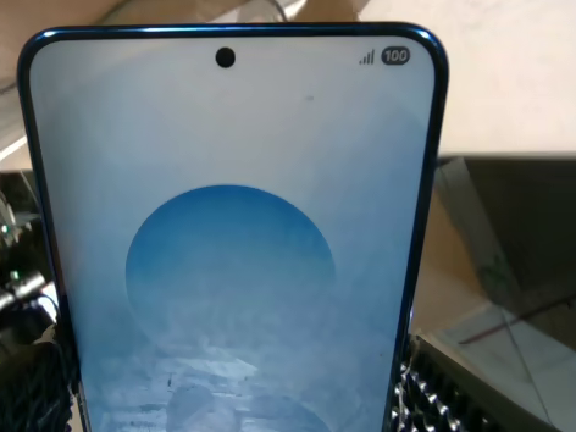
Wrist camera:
does the phone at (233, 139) fall within 4 centimeters of gripper tips
=> no
